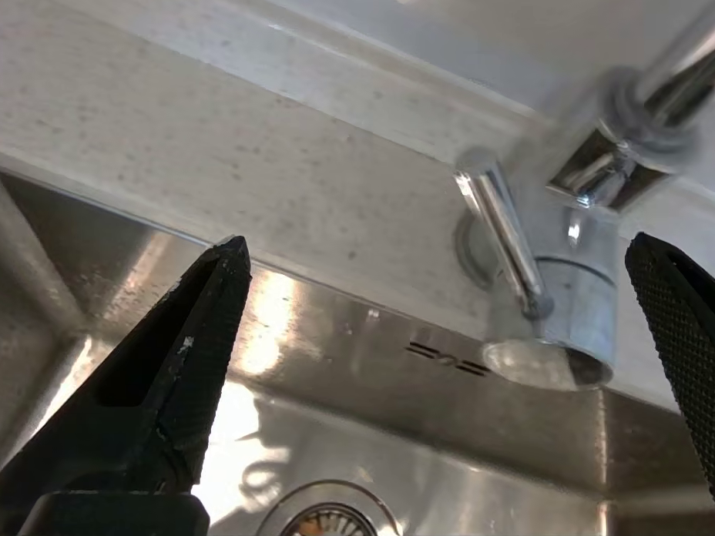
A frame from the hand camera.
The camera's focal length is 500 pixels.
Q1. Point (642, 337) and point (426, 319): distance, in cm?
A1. about 12.6 cm

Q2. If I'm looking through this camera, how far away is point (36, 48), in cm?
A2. about 23.7 cm

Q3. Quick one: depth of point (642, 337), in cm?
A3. about 26.8 cm

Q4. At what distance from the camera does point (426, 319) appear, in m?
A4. about 0.249 m

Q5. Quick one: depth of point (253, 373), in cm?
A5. about 39.8 cm

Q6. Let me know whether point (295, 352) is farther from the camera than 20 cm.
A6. yes

